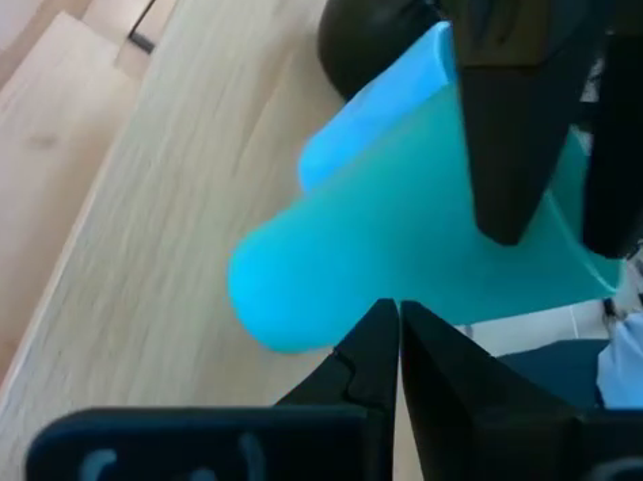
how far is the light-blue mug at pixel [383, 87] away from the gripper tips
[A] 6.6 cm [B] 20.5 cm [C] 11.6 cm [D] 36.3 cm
C
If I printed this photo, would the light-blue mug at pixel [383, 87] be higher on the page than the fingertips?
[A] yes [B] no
A
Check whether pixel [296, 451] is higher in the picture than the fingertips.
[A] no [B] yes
A
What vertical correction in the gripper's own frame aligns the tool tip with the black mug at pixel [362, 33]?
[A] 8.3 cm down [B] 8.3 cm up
B
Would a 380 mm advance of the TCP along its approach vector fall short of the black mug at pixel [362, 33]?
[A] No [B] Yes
A
